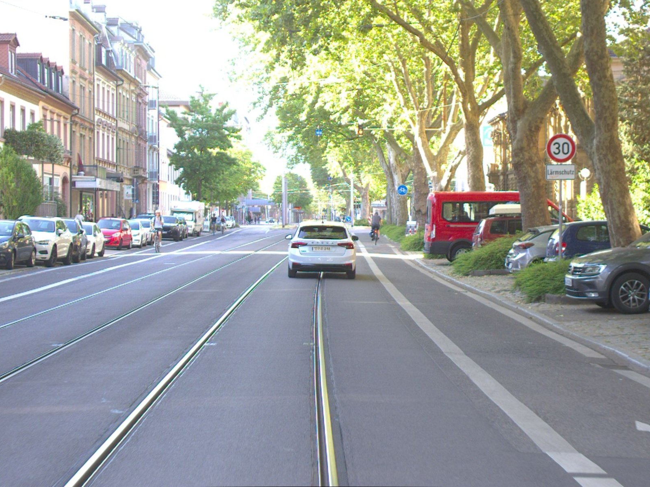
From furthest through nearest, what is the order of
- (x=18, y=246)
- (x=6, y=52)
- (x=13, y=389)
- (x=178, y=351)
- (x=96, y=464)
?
(x=6, y=52)
(x=18, y=246)
(x=178, y=351)
(x=13, y=389)
(x=96, y=464)

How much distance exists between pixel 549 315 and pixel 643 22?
29508 mm

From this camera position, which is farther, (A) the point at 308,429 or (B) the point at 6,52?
(B) the point at 6,52

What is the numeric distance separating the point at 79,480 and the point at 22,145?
6034 centimetres

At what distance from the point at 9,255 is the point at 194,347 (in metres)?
25.8

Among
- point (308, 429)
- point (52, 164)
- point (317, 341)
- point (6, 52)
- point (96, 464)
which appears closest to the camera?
point (96, 464)

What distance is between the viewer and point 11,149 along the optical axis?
2622 inches

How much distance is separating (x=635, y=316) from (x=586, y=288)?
1406 millimetres

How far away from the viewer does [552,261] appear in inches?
1107

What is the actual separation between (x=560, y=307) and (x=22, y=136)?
4842cm

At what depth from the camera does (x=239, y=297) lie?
26.1 meters

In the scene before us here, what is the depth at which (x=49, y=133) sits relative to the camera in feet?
228

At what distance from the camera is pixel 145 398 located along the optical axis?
39.1 feet

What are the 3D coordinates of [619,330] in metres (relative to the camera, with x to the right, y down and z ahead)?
(4.43, 1.30, 21.00)

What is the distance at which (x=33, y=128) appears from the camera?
69445 mm

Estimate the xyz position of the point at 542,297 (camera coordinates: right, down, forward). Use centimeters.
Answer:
(422, 105, 2710)

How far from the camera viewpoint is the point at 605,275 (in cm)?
2377

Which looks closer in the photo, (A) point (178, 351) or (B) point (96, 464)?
(B) point (96, 464)

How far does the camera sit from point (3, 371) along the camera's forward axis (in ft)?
45.9

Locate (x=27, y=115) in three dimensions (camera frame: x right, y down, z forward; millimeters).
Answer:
(-15420, -6623, 72072)

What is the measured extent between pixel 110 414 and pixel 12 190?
5796 cm

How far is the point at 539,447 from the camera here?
9739mm

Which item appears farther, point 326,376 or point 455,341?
point 455,341
